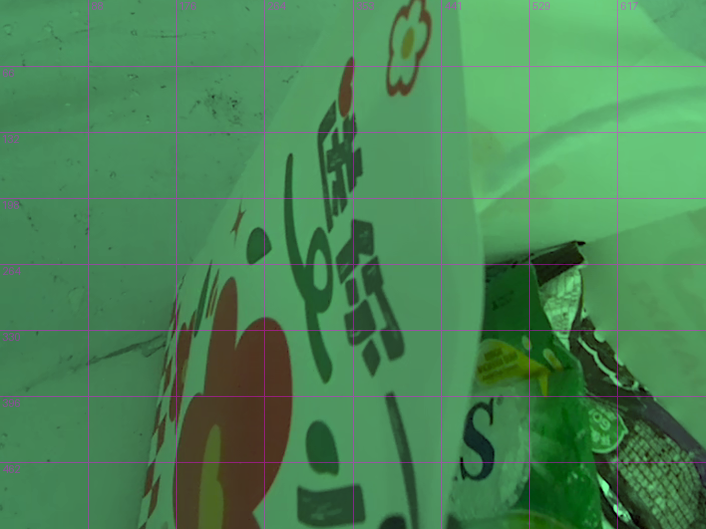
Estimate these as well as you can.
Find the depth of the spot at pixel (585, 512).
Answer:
about 17.9 cm
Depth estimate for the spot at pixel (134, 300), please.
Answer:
about 34.5 cm
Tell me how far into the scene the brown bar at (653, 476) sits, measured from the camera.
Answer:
about 21.0 cm
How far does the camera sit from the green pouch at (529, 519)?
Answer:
about 18.1 cm
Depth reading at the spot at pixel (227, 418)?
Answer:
about 17.3 cm
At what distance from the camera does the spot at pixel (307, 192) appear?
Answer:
about 14.1 cm
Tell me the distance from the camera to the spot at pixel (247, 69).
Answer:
about 39.7 cm
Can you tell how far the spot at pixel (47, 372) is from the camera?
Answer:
about 32.7 cm
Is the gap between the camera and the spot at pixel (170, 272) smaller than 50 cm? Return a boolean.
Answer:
true
